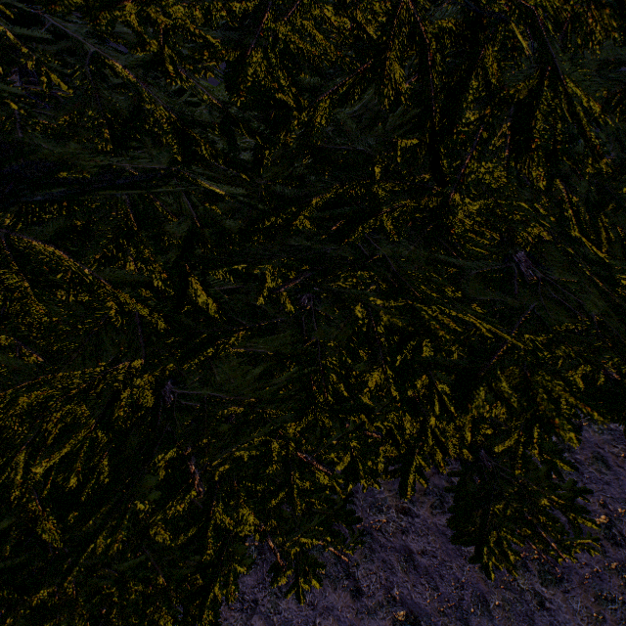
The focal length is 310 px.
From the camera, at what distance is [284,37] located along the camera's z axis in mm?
1169

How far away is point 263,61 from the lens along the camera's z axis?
1.10 meters

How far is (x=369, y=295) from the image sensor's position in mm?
763

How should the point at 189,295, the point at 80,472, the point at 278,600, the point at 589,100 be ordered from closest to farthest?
the point at 589,100 → the point at 80,472 → the point at 189,295 → the point at 278,600

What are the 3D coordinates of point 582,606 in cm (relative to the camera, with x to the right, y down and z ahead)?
(267, 291, 310)

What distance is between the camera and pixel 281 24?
1186 mm

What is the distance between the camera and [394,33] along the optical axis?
133cm

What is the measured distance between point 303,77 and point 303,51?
536mm

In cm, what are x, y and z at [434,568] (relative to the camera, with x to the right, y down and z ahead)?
(128, 269, 329)

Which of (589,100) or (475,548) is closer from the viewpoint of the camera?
(589,100)

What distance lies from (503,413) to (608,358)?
2.28 m

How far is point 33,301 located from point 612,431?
622 centimetres

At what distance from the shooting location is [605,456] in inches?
158

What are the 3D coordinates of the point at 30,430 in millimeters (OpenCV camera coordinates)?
(-1233, 515, 1368)

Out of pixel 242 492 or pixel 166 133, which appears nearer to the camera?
pixel 242 492

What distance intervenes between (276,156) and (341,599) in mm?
4047

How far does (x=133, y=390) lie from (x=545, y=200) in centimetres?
222

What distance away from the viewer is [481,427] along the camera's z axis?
3047mm

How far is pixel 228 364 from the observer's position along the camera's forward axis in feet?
4.57

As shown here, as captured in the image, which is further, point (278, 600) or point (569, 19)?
point (278, 600)

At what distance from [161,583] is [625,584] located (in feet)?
14.8

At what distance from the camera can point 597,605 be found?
3109mm

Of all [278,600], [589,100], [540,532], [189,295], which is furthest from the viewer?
[278,600]
